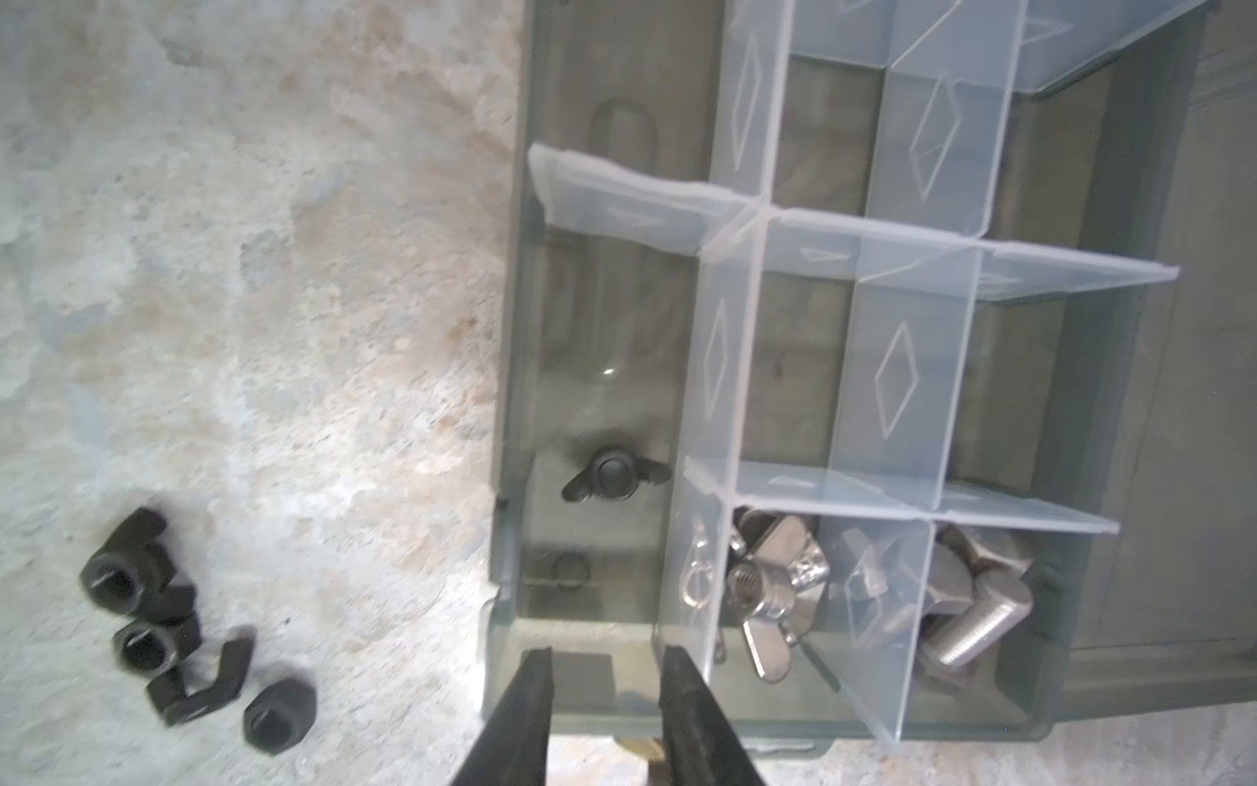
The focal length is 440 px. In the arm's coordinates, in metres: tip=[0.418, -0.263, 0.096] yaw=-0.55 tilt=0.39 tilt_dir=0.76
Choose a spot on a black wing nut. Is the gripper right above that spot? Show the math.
Black wing nut: at (616, 473)
Spot straight below the gripper: (581, 533)
Gap right in the image ≈ 0.013 m
Gap up in the image ≈ 0.023 m
Image right, in the arm's axes = (cos(yaw), sin(yaw)) = (cos(-0.55), sin(-0.55)) = (0.853, -0.523)
Image up, in the arm's axes = (-sin(yaw), cos(yaw)) = (0.523, 0.853)
Move = gap right × image right + gap up × image up = 0.013 × (0.853, -0.523) + 0.023 × (0.523, 0.853) = (0.023, 0.013) m
Target = tip + move = (0.418, -0.263) + (0.023, 0.013) = (0.441, -0.250) m
Length of the move = √(0.023² + 0.013²) = 0.026 m
Lined up (within 0.02 m)? 0.026 ≥ 0.02, so no
